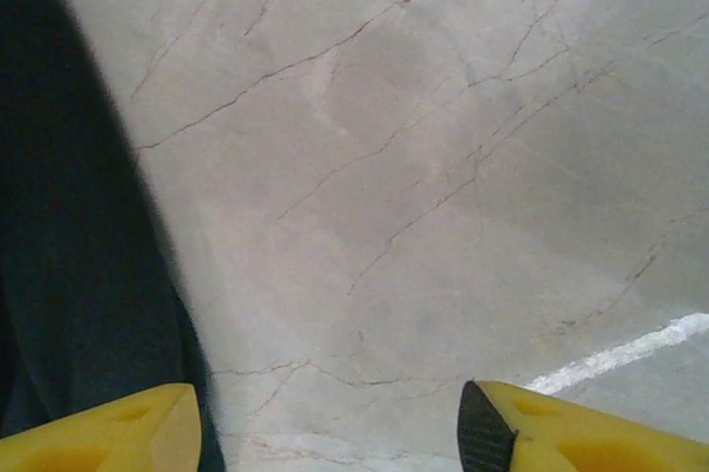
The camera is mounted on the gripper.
sideways offset of the dark cloth near (72, 321) from fingertips:
Left: 9 cm
the dark cloth near (72, 321) ahead of fingertips along the gripper's axis:
8 cm
